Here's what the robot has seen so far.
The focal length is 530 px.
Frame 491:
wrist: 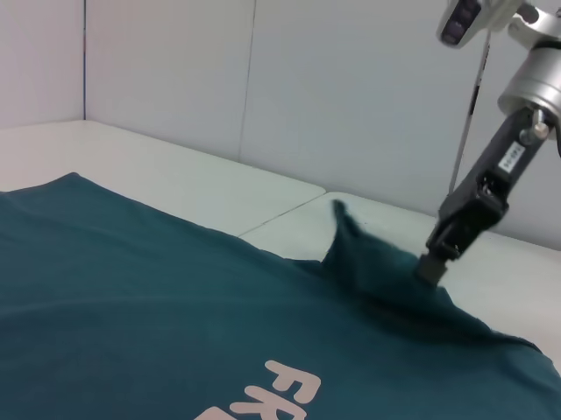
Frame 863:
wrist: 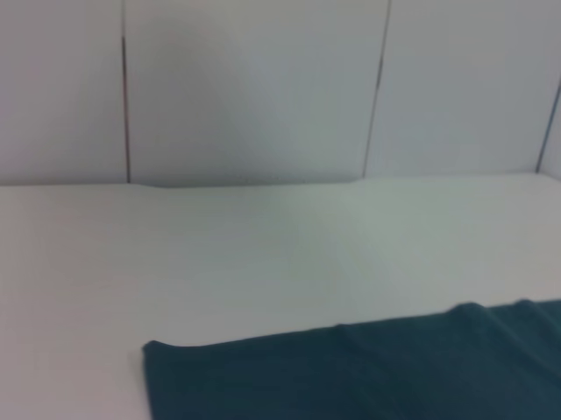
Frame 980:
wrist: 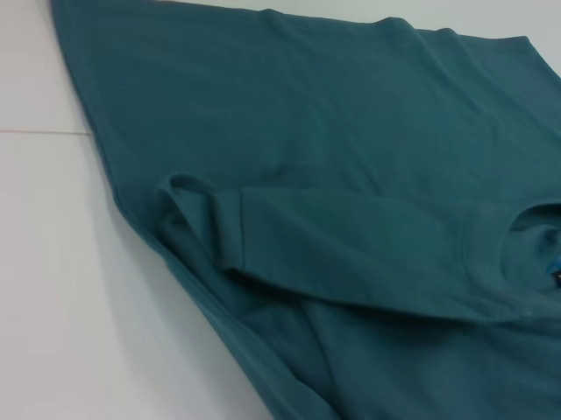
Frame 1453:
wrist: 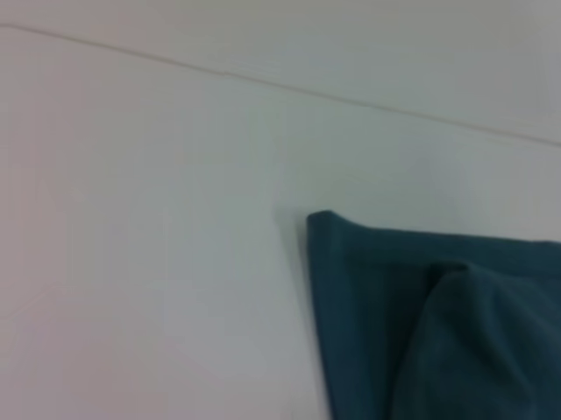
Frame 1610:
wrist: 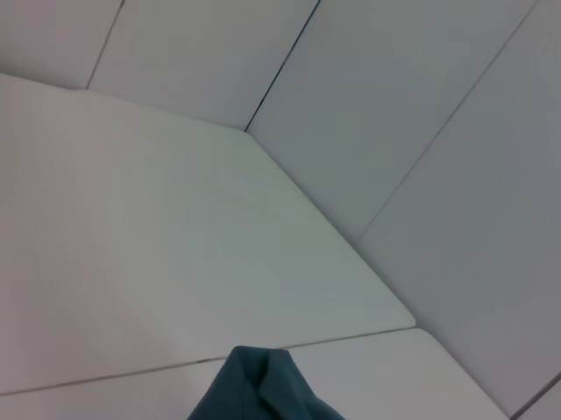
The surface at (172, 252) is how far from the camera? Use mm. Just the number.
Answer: 685
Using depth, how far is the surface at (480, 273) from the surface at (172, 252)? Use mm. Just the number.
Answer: 486
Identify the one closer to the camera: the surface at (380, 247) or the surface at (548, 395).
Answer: surface at (548, 395)
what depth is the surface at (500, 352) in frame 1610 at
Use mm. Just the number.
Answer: 820
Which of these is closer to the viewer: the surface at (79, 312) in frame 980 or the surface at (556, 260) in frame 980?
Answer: surface at (79, 312) in frame 980
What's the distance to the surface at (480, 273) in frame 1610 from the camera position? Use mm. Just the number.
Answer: 849
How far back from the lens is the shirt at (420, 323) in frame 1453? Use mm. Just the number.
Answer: 247
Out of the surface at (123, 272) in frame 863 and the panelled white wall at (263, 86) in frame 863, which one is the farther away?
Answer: panelled white wall at (263, 86) in frame 863
